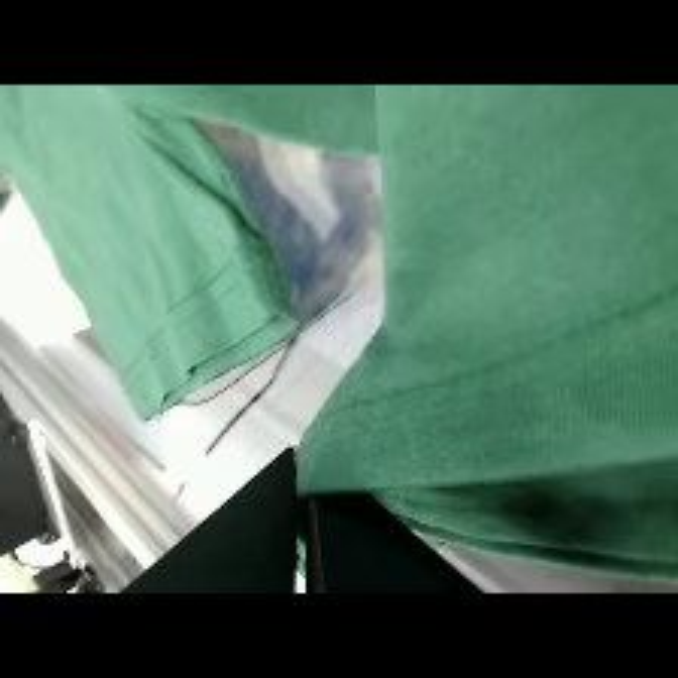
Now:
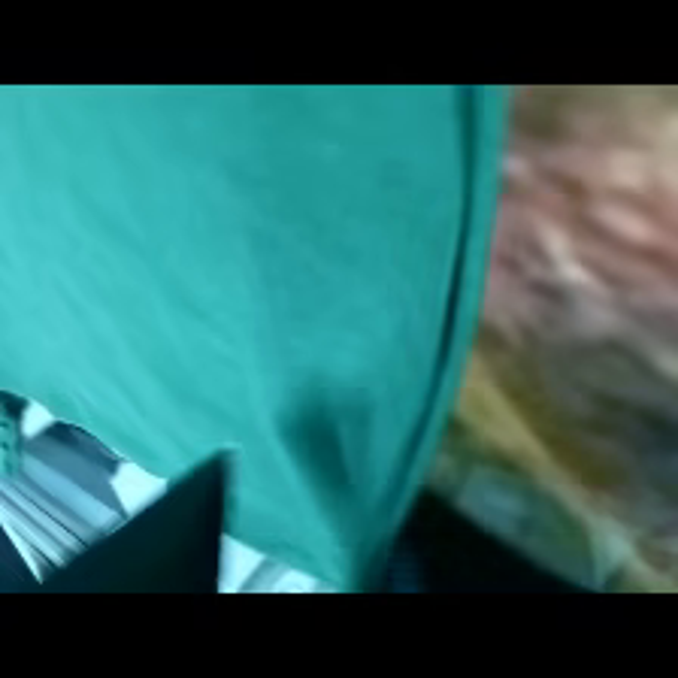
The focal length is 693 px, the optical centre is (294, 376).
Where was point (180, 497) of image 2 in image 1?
on the gripper
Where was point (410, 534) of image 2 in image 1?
on the gripper
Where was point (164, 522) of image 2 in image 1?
on the gripper
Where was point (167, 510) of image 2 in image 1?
on the gripper
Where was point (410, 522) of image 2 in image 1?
on the gripper
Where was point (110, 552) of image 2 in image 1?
on the gripper
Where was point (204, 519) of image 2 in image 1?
on the gripper
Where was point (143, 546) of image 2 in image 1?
on the gripper
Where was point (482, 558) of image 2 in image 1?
on the gripper
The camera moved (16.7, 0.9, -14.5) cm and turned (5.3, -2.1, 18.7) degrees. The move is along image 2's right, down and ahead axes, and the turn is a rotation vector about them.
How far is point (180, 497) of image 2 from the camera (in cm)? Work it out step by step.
Match in image 1: it moves with the camera, so can't triangulate
Depth ~ 16.5 cm
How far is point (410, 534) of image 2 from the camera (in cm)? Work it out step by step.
Match in image 1: it moves with the camera, so can't triangulate
Depth ~ 15.4 cm
